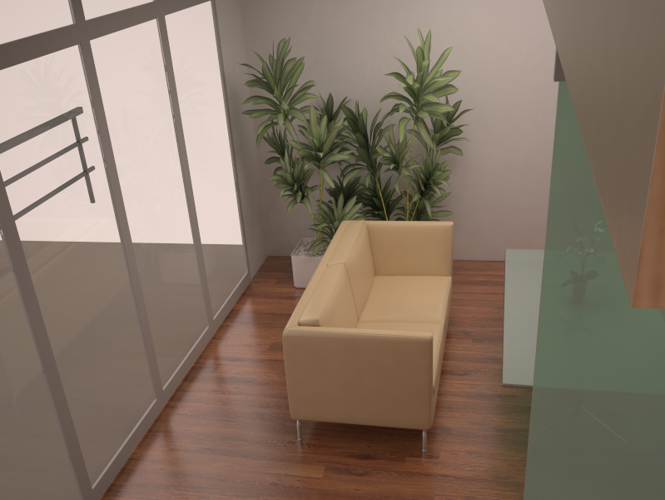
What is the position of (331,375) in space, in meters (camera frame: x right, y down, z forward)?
(0.00, 0.74, 4.28)

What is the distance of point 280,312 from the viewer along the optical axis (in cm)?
618

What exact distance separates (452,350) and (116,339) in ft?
8.06

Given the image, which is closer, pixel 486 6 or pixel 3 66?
pixel 3 66

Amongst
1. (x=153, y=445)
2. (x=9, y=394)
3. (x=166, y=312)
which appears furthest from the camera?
(x=166, y=312)

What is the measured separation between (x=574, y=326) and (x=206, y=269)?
437cm

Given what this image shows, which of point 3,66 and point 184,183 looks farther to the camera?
point 184,183

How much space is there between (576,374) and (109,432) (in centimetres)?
328

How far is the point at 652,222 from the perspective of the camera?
0.46 m

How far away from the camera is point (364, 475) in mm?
4201

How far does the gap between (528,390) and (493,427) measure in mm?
490

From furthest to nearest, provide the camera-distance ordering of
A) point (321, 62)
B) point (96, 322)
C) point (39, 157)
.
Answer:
point (321, 62)
point (96, 322)
point (39, 157)

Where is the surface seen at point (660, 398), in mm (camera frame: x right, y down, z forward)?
(728, 331, 1644)

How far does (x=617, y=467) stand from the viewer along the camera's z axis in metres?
1.74

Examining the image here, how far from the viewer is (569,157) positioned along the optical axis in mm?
1482

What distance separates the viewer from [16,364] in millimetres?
3381

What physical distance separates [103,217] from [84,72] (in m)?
0.78

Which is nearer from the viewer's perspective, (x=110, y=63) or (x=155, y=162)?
(x=110, y=63)

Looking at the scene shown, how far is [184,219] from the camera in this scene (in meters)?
5.30

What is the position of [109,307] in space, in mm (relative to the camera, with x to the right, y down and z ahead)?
(-1309, 336, 4243)

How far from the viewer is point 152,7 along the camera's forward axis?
15.7 ft

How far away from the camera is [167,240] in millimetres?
5026

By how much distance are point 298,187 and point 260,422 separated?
218cm
